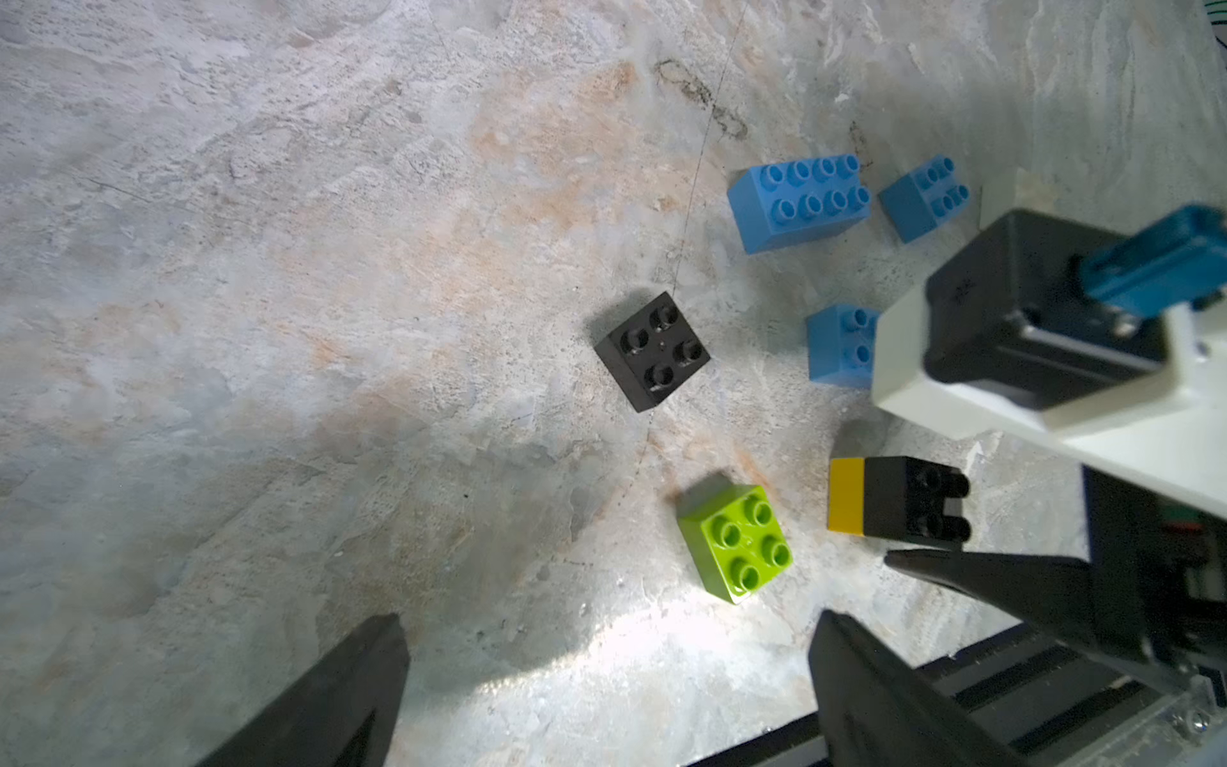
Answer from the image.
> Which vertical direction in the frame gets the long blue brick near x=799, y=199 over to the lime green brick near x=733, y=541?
Down.
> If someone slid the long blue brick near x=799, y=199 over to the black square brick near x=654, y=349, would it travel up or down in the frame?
Down.
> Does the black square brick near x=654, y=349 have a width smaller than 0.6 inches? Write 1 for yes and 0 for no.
0
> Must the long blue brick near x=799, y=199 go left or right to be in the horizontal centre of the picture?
Left.
